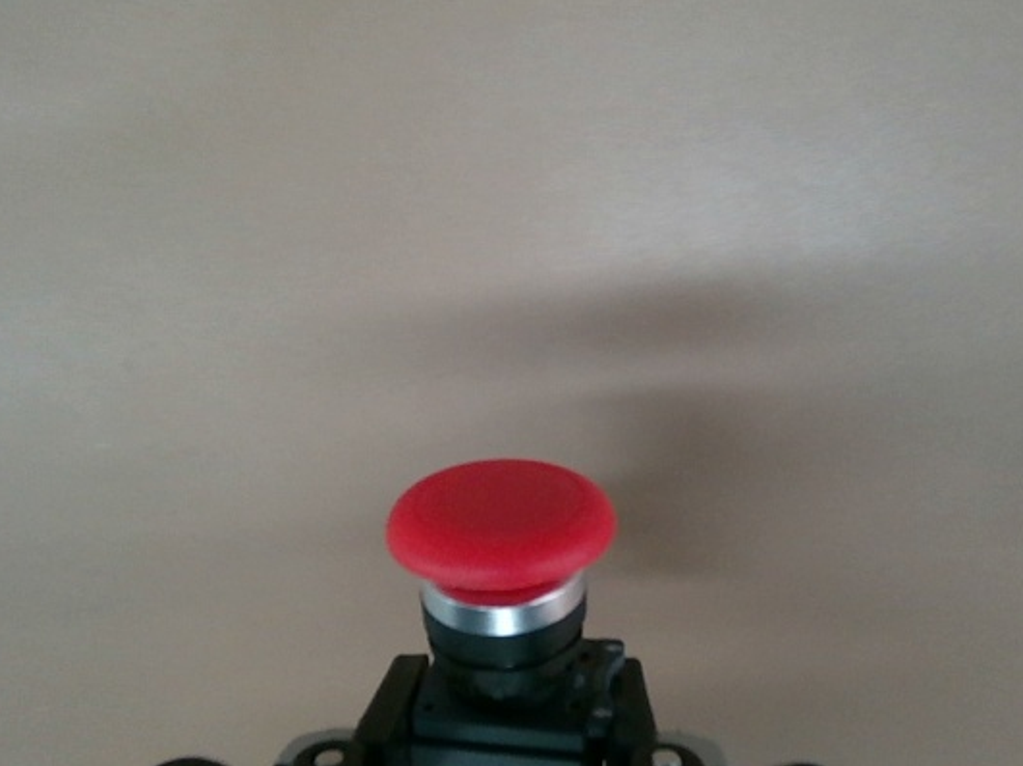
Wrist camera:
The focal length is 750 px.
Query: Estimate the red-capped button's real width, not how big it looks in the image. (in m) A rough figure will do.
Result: 0.04 metres
